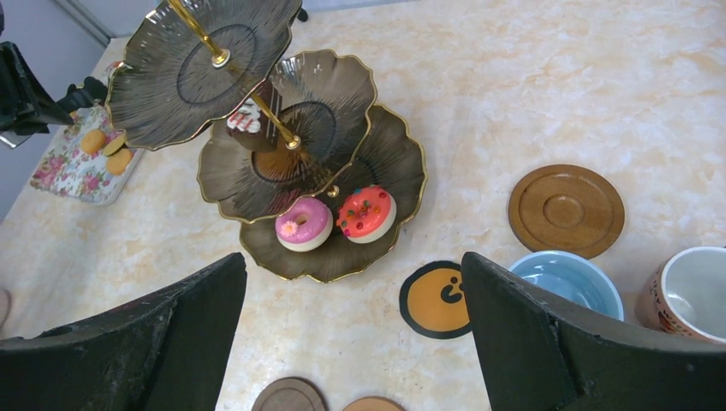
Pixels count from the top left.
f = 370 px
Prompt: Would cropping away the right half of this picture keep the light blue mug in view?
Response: no

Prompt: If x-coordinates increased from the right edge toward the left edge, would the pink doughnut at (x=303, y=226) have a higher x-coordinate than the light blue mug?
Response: yes

